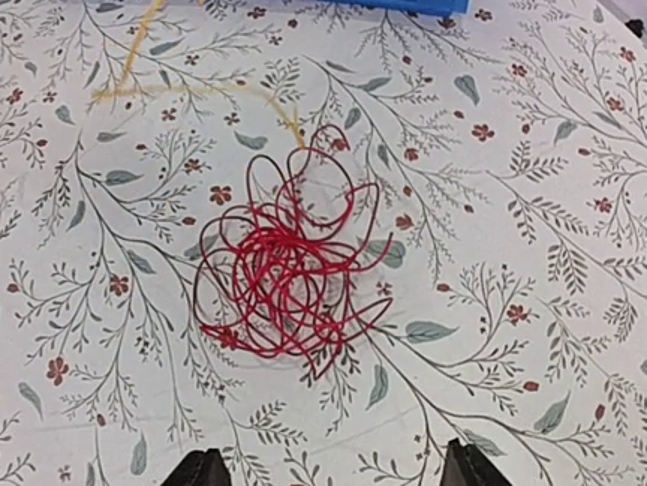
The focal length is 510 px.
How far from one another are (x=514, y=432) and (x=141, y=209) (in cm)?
29.2

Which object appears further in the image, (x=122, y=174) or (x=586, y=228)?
(x=122, y=174)

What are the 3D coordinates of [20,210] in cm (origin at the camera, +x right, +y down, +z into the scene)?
(-24.4, -2.3, 36.1)

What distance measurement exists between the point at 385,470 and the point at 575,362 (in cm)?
13.6

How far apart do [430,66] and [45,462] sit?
414 mm

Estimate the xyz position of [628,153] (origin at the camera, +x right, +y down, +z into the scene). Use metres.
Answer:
(0.245, -0.068, 0.356)

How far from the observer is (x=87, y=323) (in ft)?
1.048

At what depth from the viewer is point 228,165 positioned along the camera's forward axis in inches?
14.46

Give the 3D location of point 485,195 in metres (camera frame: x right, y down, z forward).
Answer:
(0.114, -0.032, 0.346)

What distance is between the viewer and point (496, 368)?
0.968 feet

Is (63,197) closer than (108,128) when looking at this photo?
Yes

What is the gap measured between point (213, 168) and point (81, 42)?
0.227m

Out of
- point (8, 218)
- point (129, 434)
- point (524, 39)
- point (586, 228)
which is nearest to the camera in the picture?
point (129, 434)

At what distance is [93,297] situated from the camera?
32.8 cm

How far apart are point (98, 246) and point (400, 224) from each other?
214mm

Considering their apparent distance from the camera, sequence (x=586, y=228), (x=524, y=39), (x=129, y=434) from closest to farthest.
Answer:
(x=129, y=434), (x=586, y=228), (x=524, y=39)

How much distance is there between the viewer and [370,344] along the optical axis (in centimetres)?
30.7

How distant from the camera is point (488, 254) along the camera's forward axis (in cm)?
32.7

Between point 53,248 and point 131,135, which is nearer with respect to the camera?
point 53,248

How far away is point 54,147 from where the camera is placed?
1.265ft

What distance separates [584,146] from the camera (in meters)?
0.360

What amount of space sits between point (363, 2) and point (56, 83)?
0.297 m

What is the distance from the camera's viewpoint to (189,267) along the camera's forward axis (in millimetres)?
334
